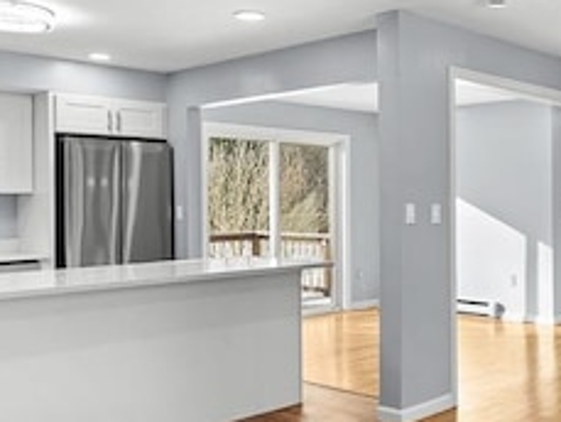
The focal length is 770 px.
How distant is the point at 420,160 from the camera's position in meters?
4.56

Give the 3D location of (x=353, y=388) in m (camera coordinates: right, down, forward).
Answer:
(0.52, 1.22, 5.33)

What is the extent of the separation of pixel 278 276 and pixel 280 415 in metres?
0.84

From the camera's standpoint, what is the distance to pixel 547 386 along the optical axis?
5.06 m

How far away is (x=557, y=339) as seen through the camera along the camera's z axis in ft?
22.2

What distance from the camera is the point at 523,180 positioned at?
26.1ft

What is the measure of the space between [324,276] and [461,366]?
358 centimetres

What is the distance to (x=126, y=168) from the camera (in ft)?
22.1

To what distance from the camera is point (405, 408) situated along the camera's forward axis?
4.40 m

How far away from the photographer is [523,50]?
5283 mm

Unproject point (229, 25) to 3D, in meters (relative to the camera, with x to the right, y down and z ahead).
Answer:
(-0.28, -1.17, 5.21)

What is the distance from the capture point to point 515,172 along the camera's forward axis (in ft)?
26.4

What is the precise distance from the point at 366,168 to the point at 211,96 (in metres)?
3.06

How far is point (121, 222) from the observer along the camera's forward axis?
6700 mm

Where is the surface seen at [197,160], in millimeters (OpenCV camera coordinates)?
(-625, -410, 6853)

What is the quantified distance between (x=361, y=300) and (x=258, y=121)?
2.45 meters
